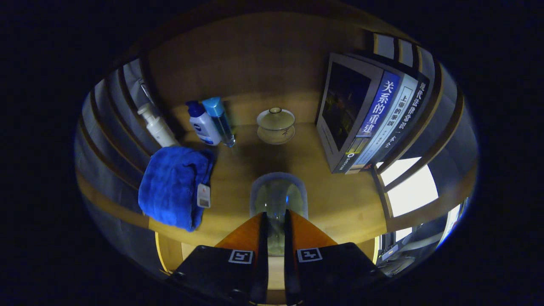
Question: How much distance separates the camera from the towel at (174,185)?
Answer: approx. 18.9 centimetres

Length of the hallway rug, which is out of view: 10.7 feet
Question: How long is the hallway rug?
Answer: 10.7 feet

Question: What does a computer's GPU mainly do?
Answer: It handles graphics and parallel computation.

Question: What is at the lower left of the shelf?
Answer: A folded blue cloth with a tag.

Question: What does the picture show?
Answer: A fisheye view of a gripper facing a wooden shelf that holds bottles, a folded blue cloth, a lidded bowl, a clear glass-like object and some books.

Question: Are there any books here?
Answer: Yes, on the right.

